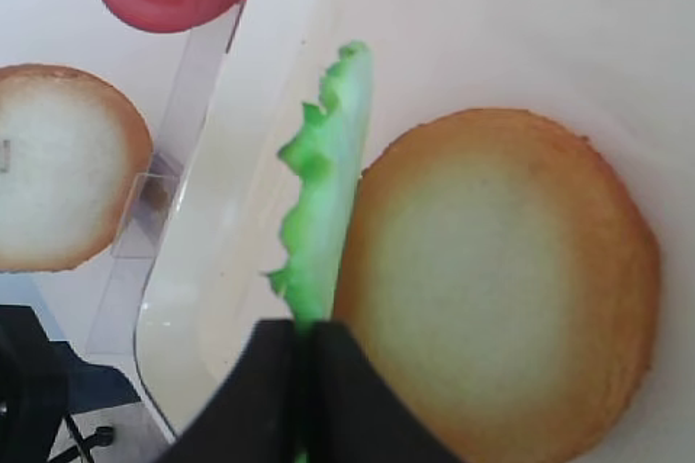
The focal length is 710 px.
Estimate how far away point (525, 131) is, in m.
0.18
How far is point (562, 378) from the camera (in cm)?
16.3
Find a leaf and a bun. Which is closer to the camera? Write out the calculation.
Leaf: pixel (322, 187), depth ~ 12.4 cm
Bun: pixel (496, 282), depth ~ 17.8 cm
Comparison: 12.4 < 17.8
Answer: leaf
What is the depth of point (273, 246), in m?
0.27
